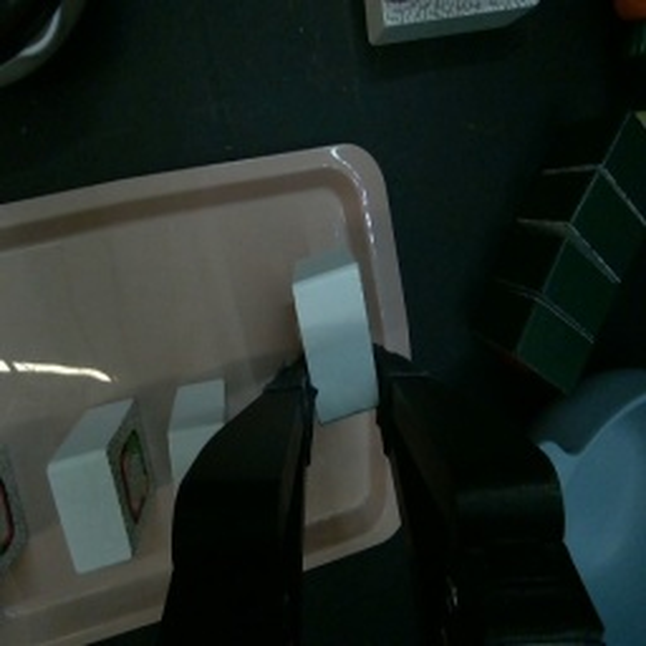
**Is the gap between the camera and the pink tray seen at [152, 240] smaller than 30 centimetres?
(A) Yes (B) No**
A

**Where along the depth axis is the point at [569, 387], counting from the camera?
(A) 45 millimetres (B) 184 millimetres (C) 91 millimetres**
B

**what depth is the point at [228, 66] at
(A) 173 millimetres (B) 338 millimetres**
A

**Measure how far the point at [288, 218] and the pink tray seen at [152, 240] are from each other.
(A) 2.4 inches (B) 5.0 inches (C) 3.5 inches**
A

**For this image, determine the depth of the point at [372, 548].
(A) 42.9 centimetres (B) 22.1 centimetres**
B

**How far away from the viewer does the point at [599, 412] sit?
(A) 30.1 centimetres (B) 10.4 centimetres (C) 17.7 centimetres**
C

